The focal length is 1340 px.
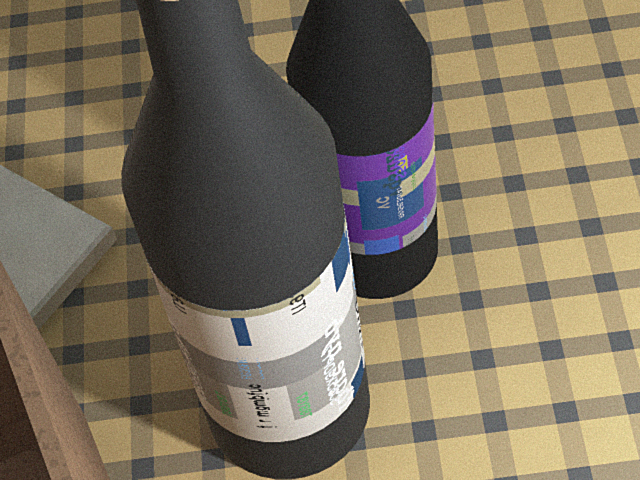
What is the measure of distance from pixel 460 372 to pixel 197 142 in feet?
0.797

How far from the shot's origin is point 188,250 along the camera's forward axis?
17.66 inches

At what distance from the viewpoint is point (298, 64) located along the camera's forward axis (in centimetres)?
53.6

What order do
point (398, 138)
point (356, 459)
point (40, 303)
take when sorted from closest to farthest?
point (398, 138), point (356, 459), point (40, 303)

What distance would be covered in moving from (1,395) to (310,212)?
197mm

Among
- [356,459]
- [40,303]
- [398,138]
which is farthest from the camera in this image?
[40,303]

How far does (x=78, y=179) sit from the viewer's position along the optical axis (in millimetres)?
706

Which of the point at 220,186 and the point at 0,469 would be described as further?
the point at 0,469

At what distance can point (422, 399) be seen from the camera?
0.617 metres

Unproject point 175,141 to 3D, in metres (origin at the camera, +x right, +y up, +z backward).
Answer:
(-0.046, 0.031, -0.427)

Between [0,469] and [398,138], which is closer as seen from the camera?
[398,138]

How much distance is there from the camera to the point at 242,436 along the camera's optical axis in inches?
22.47

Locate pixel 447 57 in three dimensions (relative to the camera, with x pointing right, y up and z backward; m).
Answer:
(0.069, 0.099, -0.729)

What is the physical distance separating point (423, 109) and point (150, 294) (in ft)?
0.613

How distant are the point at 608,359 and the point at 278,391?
174mm

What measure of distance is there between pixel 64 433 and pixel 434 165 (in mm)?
216

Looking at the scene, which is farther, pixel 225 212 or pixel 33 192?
pixel 33 192

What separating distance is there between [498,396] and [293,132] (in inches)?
8.80

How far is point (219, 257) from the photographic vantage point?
0.448 m

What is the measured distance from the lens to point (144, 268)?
67.2 centimetres

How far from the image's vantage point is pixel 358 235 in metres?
0.604

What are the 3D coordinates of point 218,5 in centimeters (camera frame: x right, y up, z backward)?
(-2.9, 6.8, -38.8)

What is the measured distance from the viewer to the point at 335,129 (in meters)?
0.541
